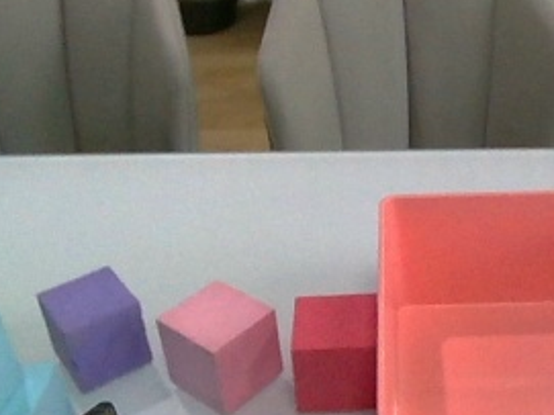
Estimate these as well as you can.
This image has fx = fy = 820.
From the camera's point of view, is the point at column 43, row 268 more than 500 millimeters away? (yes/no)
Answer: yes
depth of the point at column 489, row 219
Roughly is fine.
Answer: ~623 millimeters
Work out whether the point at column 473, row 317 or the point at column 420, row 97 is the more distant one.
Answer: the point at column 420, row 97
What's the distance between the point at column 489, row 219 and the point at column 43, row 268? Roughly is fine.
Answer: ~418 millimeters
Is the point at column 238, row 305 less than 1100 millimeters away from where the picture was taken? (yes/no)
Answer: yes
